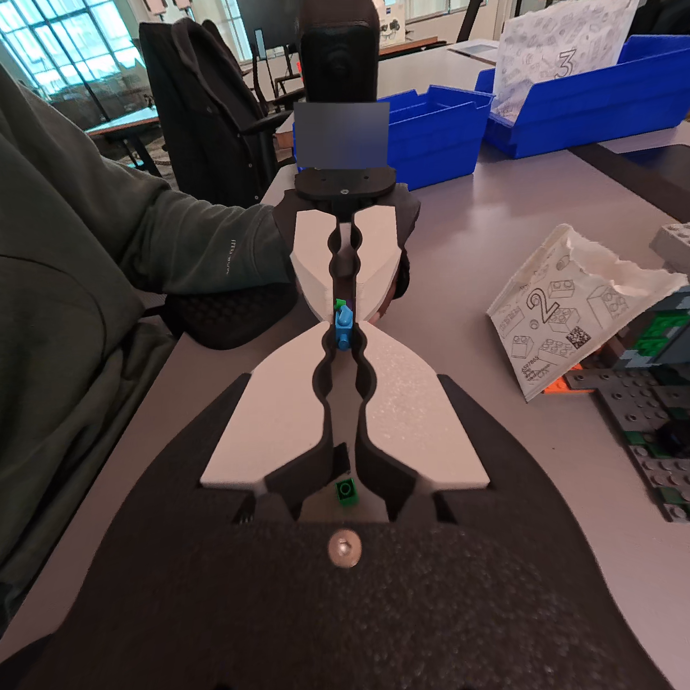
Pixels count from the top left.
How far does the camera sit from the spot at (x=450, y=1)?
463.3 centimeters

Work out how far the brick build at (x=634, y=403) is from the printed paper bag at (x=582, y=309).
7.5 centimeters

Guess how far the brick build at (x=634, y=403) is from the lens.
19.0 centimeters

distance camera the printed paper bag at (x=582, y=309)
17.7 centimeters

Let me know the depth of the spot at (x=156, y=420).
25.5 centimeters

